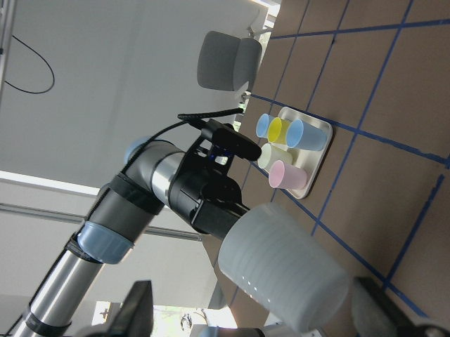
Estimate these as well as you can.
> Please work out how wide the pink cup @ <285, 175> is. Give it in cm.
6.4
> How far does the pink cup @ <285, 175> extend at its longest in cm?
10.0
